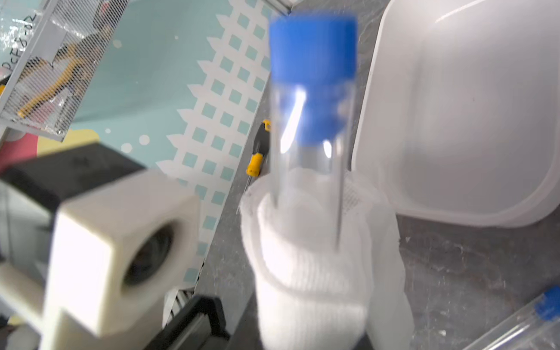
Comparing how far the spot at (98, 317) and the spot at (497, 25) are from the camera, the farther is the spot at (497, 25).
In this image, the depth of the spot at (111, 283) is roughly 8 cm.
The 3D distance between the spot at (98, 317) and the spot at (186, 315) comes to 8 cm.
When the spot at (200, 150) and the spot at (153, 255) are compared by camera distance, the farther is the spot at (200, 150).
The z-distance from the camera to the spot at (186, 315) is 15 cm.
From the lens, the spot at (99, 30) is about 47 cm away.
The Euclidean distance from the spot at (99, 30) to the spot at (497, 25) measures 56 cm.
